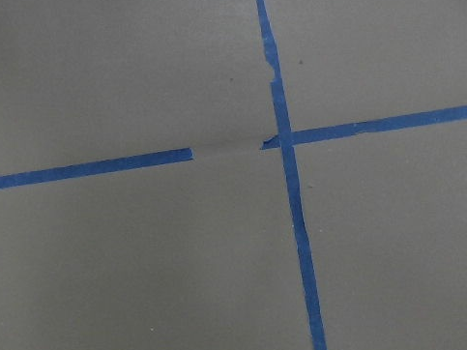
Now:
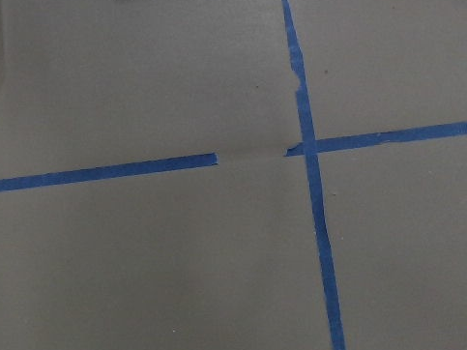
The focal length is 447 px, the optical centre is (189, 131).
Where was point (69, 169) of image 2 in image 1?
[42, 168]
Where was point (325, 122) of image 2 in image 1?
[301, 113]
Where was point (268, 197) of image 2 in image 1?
[245, 191]
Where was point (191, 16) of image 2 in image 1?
[163, 9]
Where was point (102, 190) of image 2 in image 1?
[76, 189]
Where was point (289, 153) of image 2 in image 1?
[265, 146]
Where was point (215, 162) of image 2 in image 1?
[190, 157]
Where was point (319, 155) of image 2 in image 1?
[295, 147]
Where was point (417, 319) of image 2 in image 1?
[396, 310]
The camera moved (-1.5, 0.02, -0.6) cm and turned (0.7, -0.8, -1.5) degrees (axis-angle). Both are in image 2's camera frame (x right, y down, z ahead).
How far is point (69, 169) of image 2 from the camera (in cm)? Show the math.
In image 1: (42, 168)
Lens distortion: small
With the camera's turn undone = (42, 168) rotated by (-0.7, 0.8, 1.5) degrees = (48, 170)
Disparity in x = 48 - 69 = -21 px
Pixels from centre = 48 - 189 = -141 px
Depth = (focal length × move right - pixels from centre × move ahead) / disparity = (447 × (-1.5) - (-141) × (-0.6)) / (-21) = (-670.5 - 84.6) / (-21) = -755.1 / (-21) = 36.0 cm
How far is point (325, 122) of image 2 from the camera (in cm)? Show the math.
In image 1: (301, 113)
Lens distortion: small
With the camera's turn undone = (301, 113) rotated by (-0.7, 0.8, 1.5) degrees = (308, 121)
Disparity in x = 308 - 325 = -17 px
Pixels from centre = 308 - 189 = 119 px
Depth = (focal length × move right - pixels from centre × move ahead) / disparity = (447 × (-1.5) - 119 × (-0.6)) / (-17) = (-670.5 - (-71.4)) / (-17) = -599.1 / (-17) = 35.2 cm
